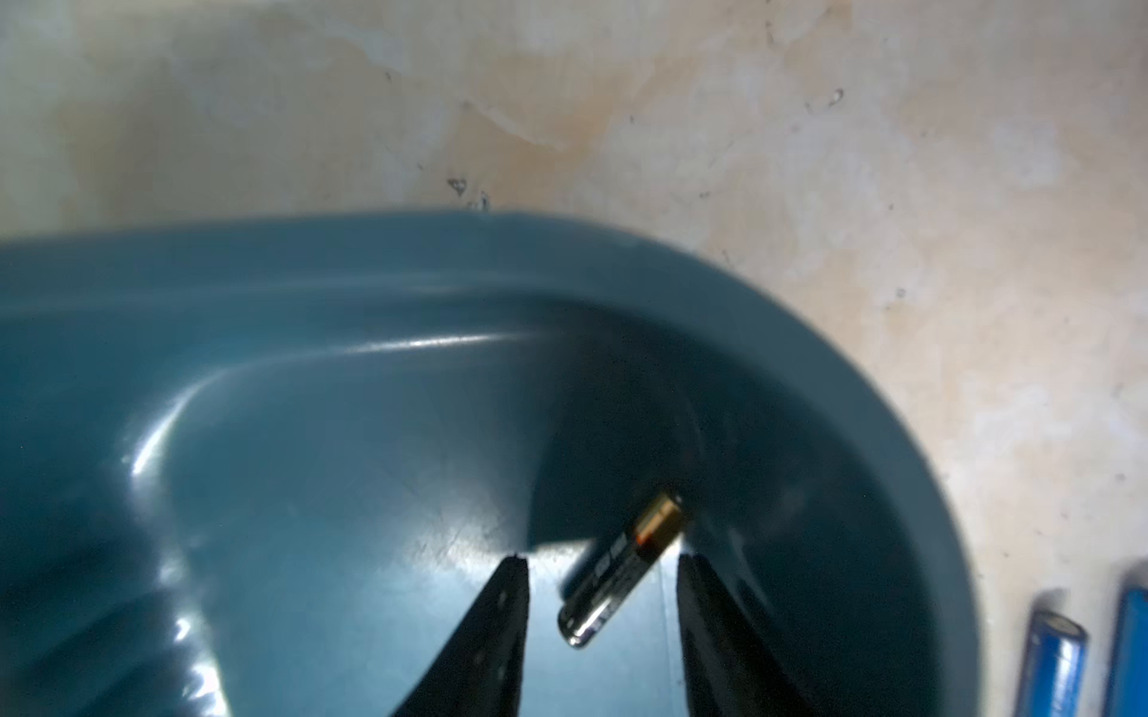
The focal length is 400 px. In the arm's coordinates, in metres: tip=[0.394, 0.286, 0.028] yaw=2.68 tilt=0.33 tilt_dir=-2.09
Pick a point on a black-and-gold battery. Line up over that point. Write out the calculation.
Black-and-gold battery: pixel (631, 554)
Spot straight below the gripper: (586, 549)
Gap right in the image: about 0.012 m
Gap up in the image: about 0.000 m
Image right, in the arm's axes = (cos(yaw), sin(yaw)) = (cos(2.68), sin(2.68)) = (-0.895, 0.445)
Image up, in the arm's axes = (-sin(yaw), cos(yaw)) = (-0.445, -0.895)
Move = gap right * image right + gap up * image up = 0.012 * (-0.895, 0.445) + 0.000 * (-0.445, -0.895) = (-0.011, 0.005) m
New position = tip + move = (0.394, 0.286) + (-0.011, 0.005) = (0.383, 0.291) m
Length of the move = sqrt((-0.011)^2 + 0.005^2) = 0.012 m
Lined up before the move (within 0.02 m)? 0.012 < 0.02, so yes
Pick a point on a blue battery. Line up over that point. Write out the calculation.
Blue battery: pixel (1058, 638)
Spot straight below the gripper: (586, 549)
Gap right in the image: about 0.132 m
Gap up in the image: about -0.025 m
Image right, in the arm's axes = (cos(yaw), sin(yaw)) = (cos(2.68), sin(2.68)) = (-0.895, 0.445)
Image up, in the arm's axes = (-sin(yaw), cos(yaw)) = (-0.445, -0.895)
Move = gap right * image right + gap up * image up = 0.132 * (-0.895, 0.445) + (-0.025) * (-0.445, -0.895) = (-0.107, 0.081) m
New position = tip + move = (0.394, 0.286) + (-0.107, 0.081) = (0.287, 0.367) m
Length of the move = sqrt((-0.107)^2 + 0.081^2) = 0.134 m
Lined up before the move (within 0.02 m)? 0.134 >= 0.02, so no
